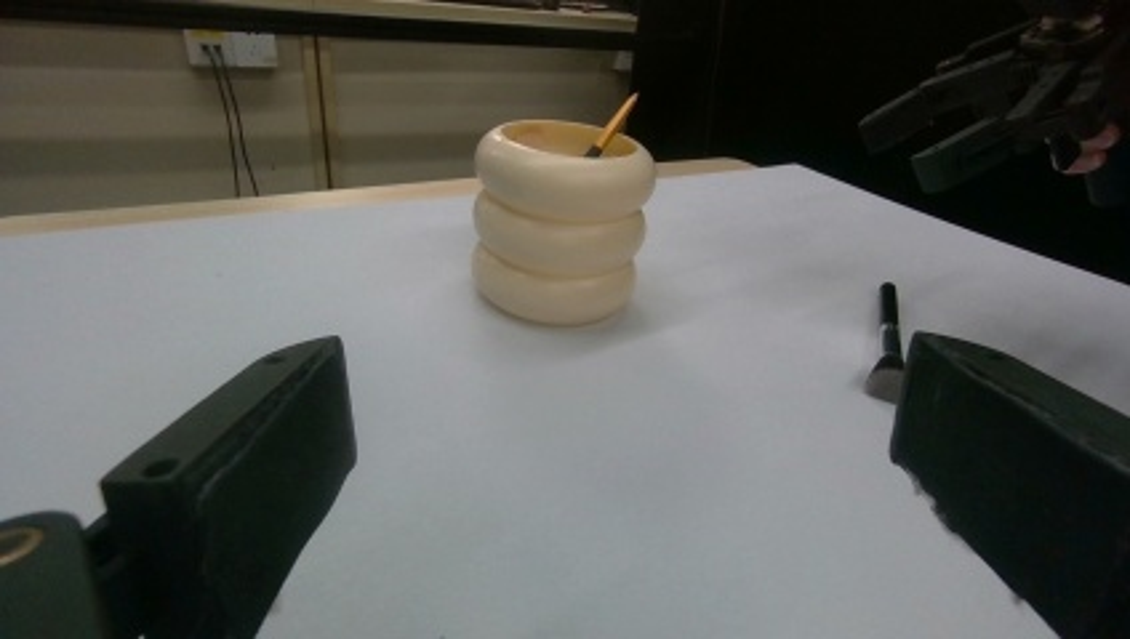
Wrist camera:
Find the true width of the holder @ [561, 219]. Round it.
9 cm
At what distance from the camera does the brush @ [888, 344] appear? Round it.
34 cm
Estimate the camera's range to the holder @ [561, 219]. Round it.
30 cm
